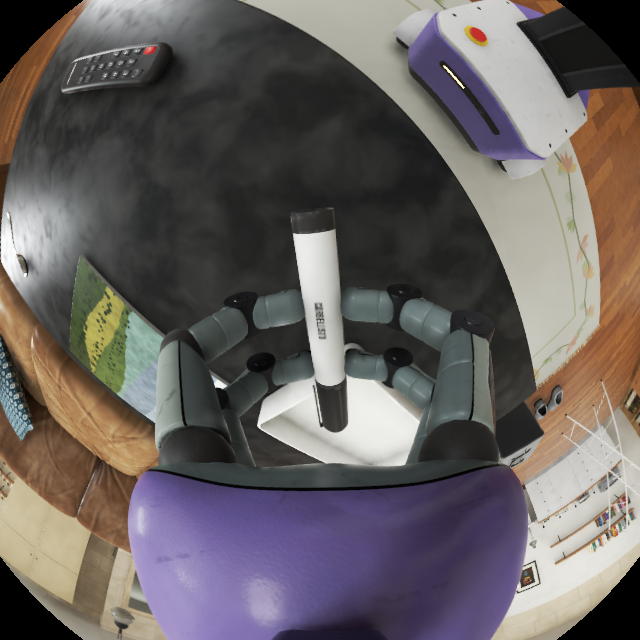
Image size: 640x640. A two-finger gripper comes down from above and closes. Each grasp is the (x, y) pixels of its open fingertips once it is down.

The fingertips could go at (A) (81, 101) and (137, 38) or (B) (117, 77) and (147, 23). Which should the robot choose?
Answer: A

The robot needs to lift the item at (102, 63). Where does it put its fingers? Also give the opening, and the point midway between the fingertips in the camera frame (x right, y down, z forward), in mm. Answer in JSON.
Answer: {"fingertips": [[97, 99], [123, 43]], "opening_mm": 66, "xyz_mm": [-206, -244, 68]}

